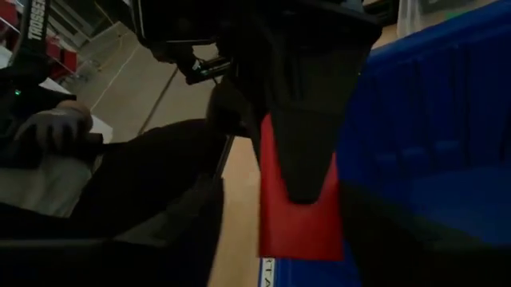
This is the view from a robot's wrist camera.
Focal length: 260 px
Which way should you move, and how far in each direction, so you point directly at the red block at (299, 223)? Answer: 0.5 cm right / 0.4 cm down
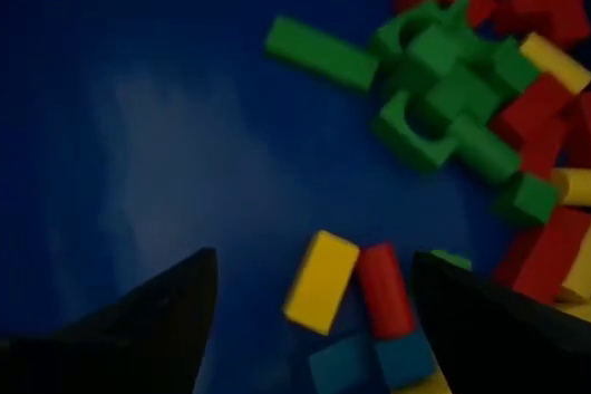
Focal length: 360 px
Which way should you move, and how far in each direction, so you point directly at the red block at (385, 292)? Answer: 5.7 cm right / 8.2 cm down
